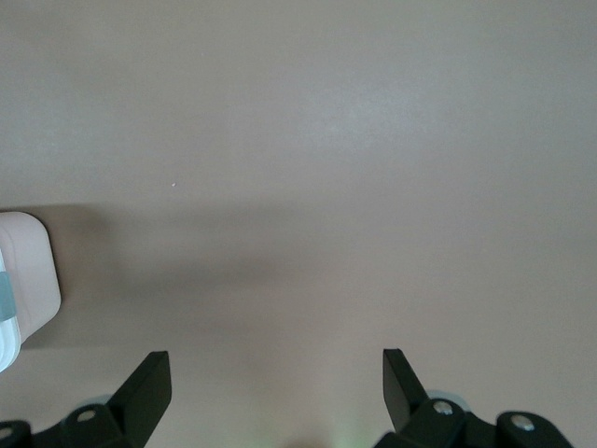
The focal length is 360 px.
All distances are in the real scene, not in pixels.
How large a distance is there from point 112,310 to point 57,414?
246 mm

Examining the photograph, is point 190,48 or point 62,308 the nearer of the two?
point 190,48

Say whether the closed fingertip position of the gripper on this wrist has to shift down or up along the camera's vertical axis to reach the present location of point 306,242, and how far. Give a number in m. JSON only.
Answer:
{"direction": "up", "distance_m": 0.032}

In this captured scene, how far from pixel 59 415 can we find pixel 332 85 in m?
0.77

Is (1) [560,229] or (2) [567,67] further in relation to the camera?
(1) [560,229]

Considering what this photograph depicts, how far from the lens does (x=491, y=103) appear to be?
0.56 m

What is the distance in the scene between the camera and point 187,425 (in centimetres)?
67.6

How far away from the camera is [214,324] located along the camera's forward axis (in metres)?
0.63

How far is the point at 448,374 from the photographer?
0.65 metres

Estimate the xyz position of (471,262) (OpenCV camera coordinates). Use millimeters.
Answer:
(287, 63, 605)

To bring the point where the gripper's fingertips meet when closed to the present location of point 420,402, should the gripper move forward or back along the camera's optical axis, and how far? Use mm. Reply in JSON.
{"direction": "back", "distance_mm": 50}

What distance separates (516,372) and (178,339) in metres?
0.61

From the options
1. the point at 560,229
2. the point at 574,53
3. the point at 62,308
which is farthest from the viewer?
the point at 62,308

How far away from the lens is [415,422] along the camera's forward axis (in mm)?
104

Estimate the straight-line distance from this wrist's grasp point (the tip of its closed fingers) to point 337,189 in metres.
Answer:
0.44

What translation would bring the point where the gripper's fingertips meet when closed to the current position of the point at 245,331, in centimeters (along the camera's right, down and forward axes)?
(-8.6, 12.8, 47.2)

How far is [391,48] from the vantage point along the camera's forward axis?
1.778ft

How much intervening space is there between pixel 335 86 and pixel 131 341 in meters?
0.56

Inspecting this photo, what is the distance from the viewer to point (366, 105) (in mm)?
559

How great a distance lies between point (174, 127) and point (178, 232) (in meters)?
0.17

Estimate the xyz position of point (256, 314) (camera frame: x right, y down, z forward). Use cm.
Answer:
(-7.8, 15.4, 62.9)

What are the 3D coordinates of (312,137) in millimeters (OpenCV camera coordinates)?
(18, -139, 570)

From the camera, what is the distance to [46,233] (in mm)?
598

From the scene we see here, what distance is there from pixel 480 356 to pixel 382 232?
291mm

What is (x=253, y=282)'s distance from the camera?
61.8 centimetres

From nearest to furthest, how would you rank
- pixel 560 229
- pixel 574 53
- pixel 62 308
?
pixel 574 53 → pixel 560 229 → pixel 62 308

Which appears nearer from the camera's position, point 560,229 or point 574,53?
point 574,53
